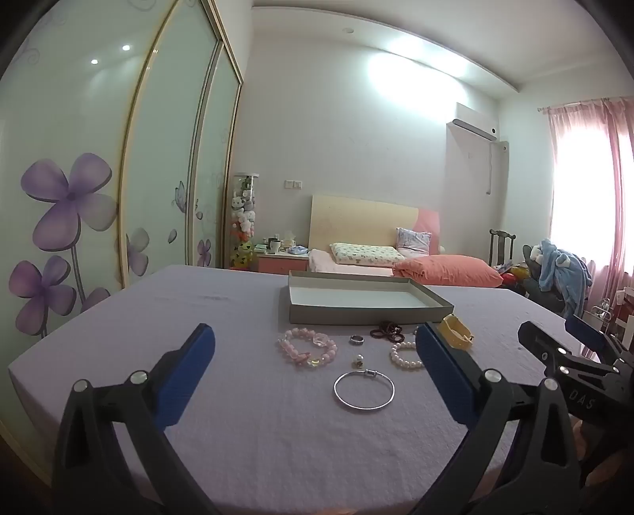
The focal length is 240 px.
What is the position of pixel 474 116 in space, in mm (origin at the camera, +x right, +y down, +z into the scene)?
(2049, -1848, 2256)

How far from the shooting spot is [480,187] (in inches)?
102.37

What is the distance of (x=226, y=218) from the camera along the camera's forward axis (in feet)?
7.616

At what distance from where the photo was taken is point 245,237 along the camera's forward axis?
228.4 centimetres

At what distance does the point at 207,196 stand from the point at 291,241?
3.073ft

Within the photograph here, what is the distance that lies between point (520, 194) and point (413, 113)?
5.766 ft

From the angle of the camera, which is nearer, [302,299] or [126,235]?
[302,299]

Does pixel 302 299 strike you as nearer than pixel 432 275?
Yes

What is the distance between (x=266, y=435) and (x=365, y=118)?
2796mm

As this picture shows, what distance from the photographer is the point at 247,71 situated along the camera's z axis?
2.071 metres

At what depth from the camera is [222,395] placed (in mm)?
213

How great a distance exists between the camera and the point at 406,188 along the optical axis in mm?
2511

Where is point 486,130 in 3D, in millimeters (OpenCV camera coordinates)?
(2259, -1696, 2307)

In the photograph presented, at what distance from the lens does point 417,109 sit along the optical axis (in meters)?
2.330

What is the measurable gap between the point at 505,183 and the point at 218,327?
3.756 metres

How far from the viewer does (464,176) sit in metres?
2.547

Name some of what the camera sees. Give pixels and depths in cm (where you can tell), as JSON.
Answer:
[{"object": "small ring", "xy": [356, 338]}, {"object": "thin silver bangle", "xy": [363, 389]}, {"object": "watch", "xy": [456, 332]}, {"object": "shallow grey tray", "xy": [369, 315], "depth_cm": 41.1}, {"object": "pink bead bracelet", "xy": [309, 348]}, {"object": "lilac-covered tabletop", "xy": [119, 340], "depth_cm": 25.1}]

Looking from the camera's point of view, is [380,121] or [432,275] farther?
[380,121]
